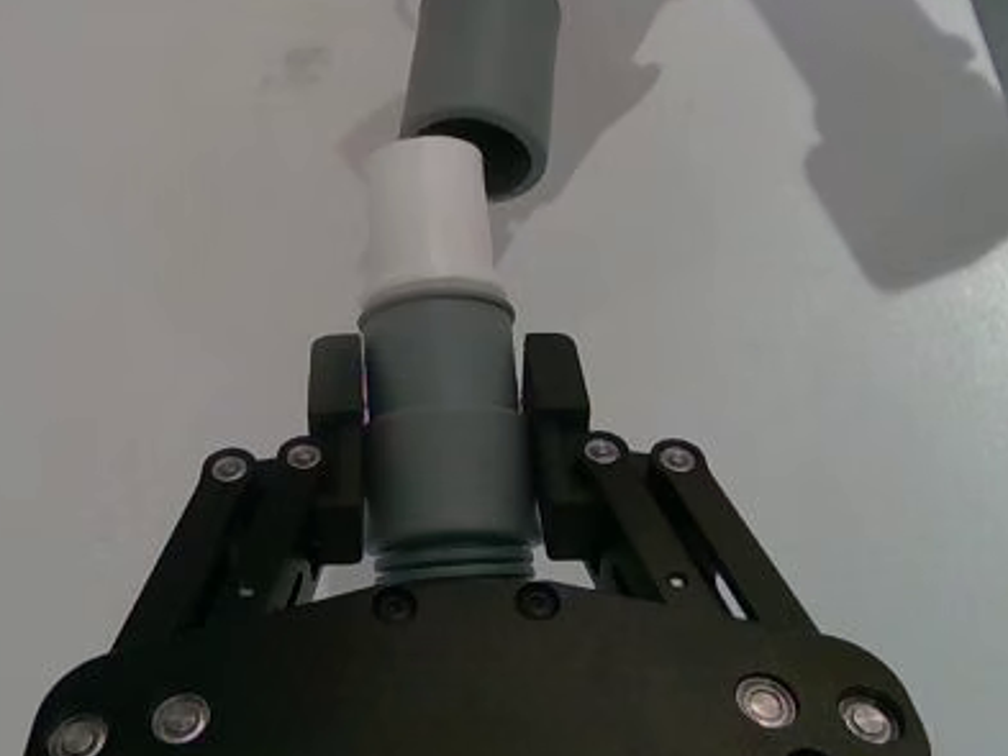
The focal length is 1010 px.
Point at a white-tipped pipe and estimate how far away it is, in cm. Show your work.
Pixel: (429, 213)
Edge pixels: (369, 225), (489, 215)
Size in pixels = √((489 − 369)² + (225 − 215)²) = 120 px
Physical size ≈ 2.1 cm
Distance = focal length × physical size ÷ size in pixels = 1010 × 2.1 ÷ 120 = 17.7 cm
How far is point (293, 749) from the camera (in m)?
0.107
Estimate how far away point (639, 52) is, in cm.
32.3
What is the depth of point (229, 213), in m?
0.338
